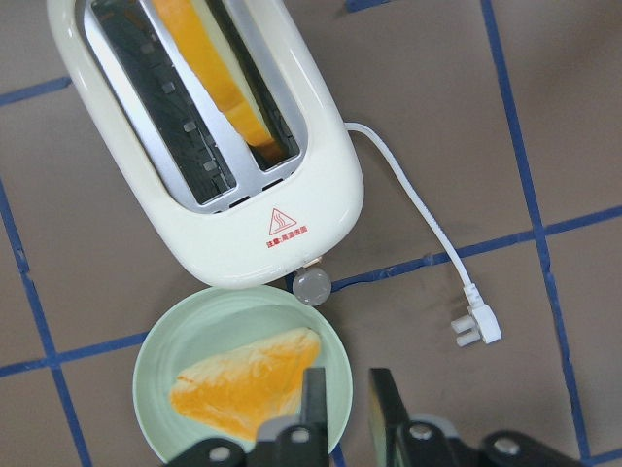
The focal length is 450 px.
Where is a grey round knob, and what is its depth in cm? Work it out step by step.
Location: (312, 284)
Edge pixels: (293, 286), (330, 286)
Apparent span = 330 − 293 = 37 px
Actual span ≈ 2.4 cm
Distance = focal length × actual span ÷ apparent span = 450 × 2.4 ÷ 37 = 29.2 cm
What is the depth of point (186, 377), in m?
0.399
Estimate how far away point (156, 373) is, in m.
0.419
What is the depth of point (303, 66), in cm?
25.8
